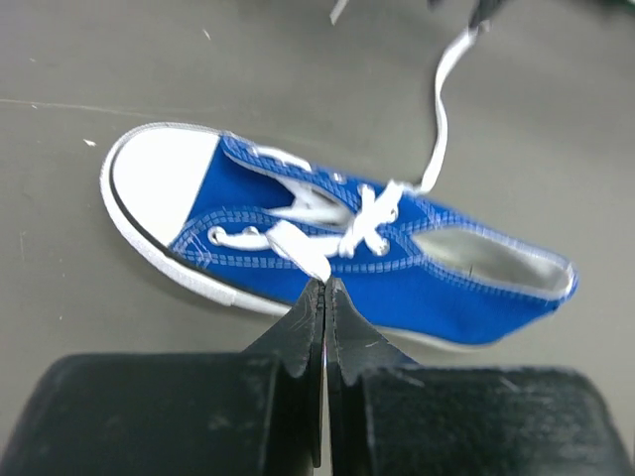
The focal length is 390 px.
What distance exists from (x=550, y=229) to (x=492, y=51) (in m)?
0.162

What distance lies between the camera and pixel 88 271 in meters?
0.220

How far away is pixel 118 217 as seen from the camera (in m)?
0.199

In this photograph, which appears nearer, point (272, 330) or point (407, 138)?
point (272, 330)

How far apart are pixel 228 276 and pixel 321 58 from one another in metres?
0.187

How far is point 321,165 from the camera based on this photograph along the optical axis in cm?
26.9

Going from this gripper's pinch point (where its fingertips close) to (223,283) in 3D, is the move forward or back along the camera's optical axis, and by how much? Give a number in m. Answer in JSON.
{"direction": "forward", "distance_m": 0.057}

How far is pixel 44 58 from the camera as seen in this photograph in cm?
25.1

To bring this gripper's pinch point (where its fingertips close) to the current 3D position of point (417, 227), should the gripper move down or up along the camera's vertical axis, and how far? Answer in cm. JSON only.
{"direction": "up", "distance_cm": 2.5}

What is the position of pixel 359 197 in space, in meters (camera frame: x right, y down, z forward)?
(0.018, -0.020, 0.188)

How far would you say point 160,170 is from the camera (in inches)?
7.97

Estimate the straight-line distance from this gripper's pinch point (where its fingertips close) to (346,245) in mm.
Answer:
41

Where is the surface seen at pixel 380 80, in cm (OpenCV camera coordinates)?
(4.5, -12.2, 29.9)

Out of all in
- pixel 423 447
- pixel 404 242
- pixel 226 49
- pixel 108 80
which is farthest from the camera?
pixel 226 49

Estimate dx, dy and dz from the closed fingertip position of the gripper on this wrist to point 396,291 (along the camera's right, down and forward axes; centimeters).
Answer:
(4.1, 1.0, 6.9)

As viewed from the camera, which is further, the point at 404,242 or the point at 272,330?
the point at 404,242

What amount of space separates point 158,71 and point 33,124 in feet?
0.276

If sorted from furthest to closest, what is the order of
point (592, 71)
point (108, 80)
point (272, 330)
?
point (592, 71) > point (108, 80) > point (272, 330)

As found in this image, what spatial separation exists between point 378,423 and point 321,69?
297 mm

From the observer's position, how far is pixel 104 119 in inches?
9.74

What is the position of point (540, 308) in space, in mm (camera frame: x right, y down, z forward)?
(114, 37, 201)

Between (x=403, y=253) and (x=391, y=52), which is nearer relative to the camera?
(x=403, y=253)

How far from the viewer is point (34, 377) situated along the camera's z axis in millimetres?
200

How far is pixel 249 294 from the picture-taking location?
0.208 m

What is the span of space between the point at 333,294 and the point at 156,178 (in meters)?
0.128

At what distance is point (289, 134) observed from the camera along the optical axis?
0.270m

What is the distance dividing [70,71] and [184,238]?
154 mm
